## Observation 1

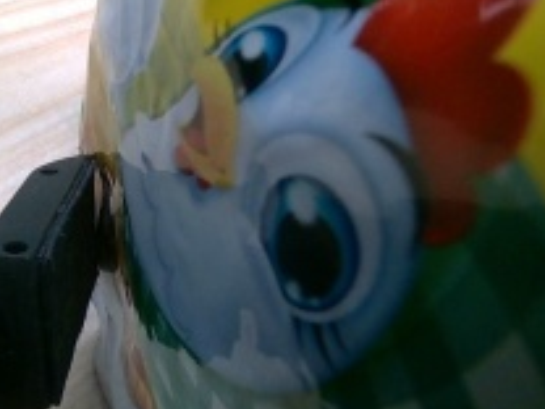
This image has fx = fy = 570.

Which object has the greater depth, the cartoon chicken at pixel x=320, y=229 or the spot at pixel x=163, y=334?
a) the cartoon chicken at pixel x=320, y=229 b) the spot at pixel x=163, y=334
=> b)
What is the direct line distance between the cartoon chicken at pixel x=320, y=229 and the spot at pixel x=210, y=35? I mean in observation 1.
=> 2.6 centimeters.
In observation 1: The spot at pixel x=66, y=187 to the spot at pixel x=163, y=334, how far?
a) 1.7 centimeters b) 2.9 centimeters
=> b)
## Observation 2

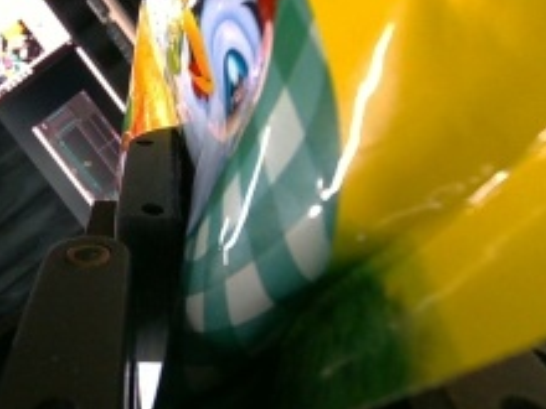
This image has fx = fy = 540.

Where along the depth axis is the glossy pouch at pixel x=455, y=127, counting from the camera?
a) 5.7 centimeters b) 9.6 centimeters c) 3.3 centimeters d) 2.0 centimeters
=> a)
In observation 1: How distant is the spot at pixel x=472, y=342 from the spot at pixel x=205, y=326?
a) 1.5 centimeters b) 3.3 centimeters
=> b)
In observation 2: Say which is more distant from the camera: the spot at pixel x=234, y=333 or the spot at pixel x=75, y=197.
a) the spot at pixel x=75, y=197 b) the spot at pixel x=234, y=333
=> a)
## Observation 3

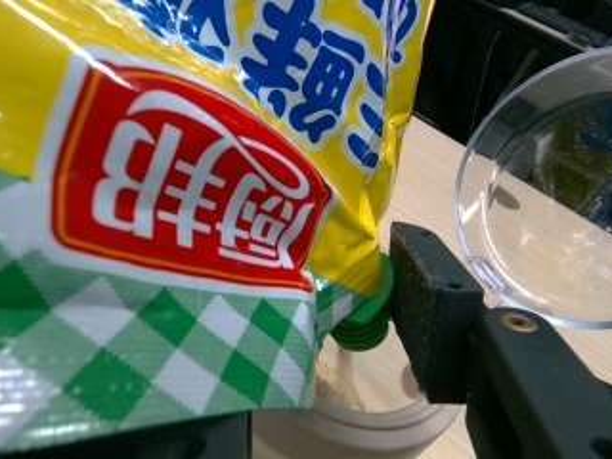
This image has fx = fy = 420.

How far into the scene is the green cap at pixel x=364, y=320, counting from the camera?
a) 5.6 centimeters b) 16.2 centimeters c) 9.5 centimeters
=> c)
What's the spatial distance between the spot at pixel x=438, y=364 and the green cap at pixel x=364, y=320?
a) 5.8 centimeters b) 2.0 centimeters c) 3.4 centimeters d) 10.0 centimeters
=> b)
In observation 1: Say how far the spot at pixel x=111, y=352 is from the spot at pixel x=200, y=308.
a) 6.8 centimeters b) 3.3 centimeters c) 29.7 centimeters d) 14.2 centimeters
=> b)
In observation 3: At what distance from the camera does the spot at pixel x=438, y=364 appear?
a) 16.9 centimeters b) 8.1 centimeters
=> b)
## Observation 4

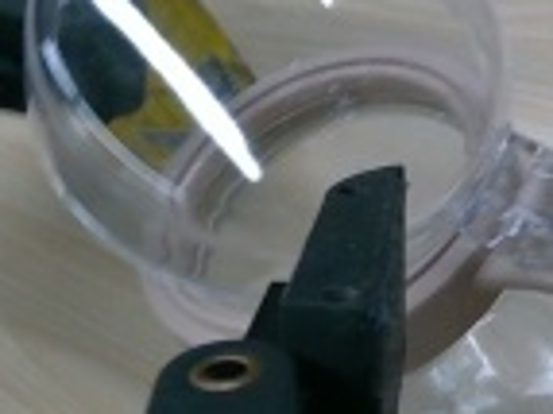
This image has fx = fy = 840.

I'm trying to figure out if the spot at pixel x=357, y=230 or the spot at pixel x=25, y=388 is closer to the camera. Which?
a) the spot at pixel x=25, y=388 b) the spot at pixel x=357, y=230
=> b)
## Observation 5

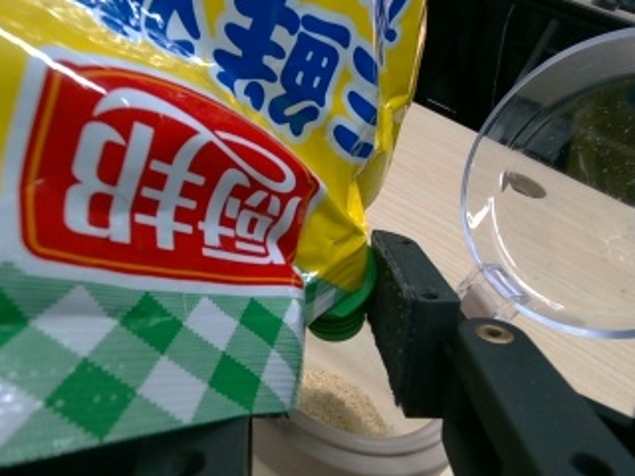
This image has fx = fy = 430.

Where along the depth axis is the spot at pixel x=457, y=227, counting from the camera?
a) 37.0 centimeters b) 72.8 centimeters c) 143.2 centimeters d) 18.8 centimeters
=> a)
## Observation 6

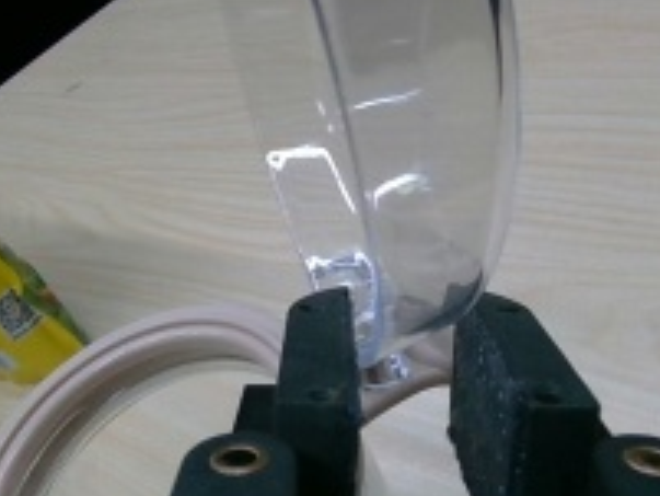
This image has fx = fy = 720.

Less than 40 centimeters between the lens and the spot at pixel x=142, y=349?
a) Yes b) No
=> a)
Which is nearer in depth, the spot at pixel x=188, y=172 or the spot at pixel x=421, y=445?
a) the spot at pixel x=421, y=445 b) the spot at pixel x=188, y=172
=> a)
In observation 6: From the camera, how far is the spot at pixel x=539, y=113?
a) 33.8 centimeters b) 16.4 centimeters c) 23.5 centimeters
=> a)
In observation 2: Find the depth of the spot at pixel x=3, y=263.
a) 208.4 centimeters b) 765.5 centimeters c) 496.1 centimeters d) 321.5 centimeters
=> a)
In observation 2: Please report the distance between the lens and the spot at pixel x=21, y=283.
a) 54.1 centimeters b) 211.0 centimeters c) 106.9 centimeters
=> b)
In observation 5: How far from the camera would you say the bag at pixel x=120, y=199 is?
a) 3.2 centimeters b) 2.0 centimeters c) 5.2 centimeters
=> c)
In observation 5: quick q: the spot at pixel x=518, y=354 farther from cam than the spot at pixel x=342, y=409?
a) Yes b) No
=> b)
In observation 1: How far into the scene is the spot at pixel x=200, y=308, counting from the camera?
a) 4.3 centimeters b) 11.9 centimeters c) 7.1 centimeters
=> c)
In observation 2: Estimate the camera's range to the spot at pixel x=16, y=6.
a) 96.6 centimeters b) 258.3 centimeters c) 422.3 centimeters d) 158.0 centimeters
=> d)
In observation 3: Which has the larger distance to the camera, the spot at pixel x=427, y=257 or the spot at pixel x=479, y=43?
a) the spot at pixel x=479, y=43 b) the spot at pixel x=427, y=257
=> a)
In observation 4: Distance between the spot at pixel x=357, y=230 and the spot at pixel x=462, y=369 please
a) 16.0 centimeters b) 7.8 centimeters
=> a)
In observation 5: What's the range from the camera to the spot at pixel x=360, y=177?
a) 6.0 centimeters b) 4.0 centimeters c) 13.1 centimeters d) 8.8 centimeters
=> d)
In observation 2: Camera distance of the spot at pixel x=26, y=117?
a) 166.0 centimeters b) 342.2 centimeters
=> a)
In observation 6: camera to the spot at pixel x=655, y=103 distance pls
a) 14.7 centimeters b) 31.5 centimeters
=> b)
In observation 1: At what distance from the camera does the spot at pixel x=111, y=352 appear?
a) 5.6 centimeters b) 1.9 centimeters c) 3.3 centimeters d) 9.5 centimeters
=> d)
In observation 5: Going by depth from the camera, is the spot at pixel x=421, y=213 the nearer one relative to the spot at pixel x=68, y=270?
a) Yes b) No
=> b)
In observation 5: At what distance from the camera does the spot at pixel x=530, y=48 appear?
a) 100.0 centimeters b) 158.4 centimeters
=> b)
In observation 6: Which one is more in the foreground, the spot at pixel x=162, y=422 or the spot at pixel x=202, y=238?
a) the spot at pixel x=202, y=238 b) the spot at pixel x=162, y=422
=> b)
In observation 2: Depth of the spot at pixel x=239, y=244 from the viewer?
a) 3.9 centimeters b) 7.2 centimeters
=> b)
